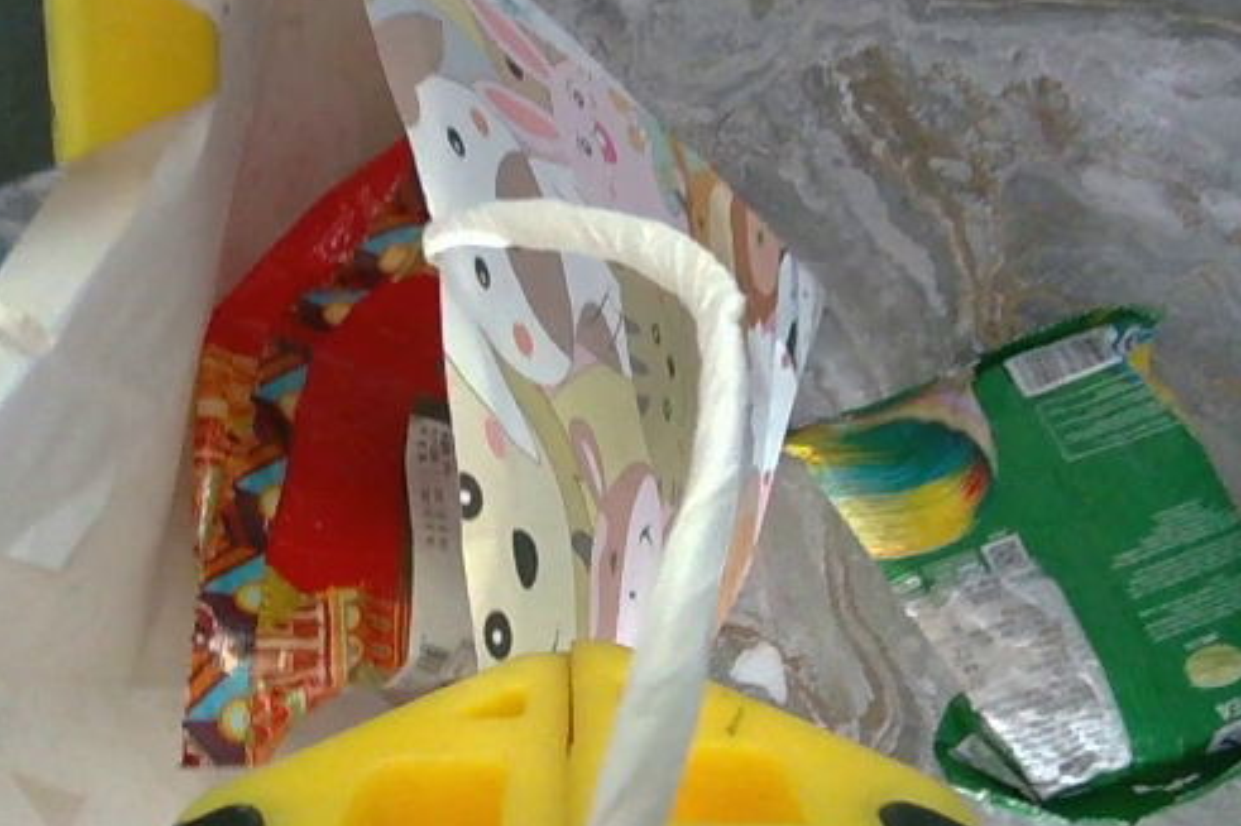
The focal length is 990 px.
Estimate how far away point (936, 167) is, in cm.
38.4
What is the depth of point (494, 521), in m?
0.131
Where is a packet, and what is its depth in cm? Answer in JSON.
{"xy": [1047, 519], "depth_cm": 30.6}
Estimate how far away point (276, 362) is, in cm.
22.4
